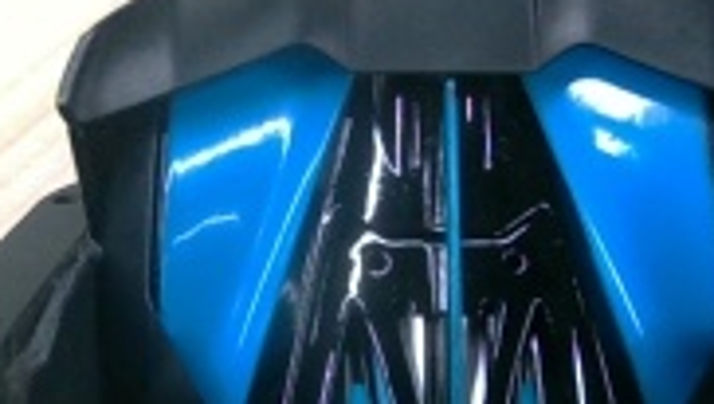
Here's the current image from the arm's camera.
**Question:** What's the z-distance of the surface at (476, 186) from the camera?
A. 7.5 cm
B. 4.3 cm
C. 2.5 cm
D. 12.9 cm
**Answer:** A

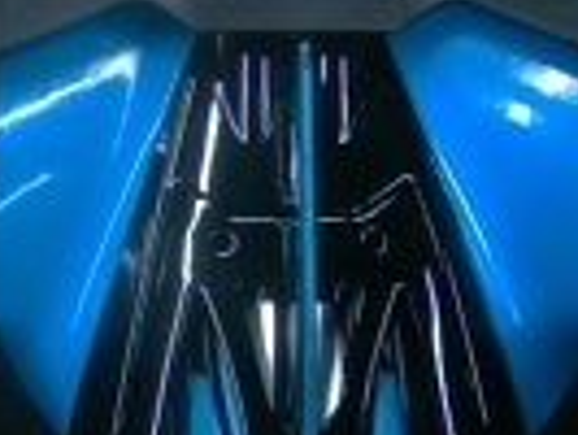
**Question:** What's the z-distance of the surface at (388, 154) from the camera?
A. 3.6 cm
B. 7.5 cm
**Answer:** B

